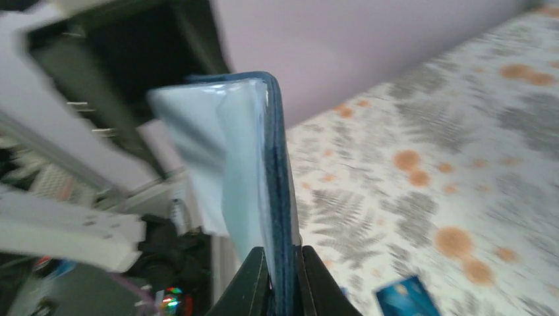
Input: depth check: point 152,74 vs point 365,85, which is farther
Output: Point 365,85
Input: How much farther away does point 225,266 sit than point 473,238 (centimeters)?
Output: About 14.1 cm
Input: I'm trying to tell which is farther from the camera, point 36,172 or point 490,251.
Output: Point 36,172
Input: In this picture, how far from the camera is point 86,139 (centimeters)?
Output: About 62.5 cm
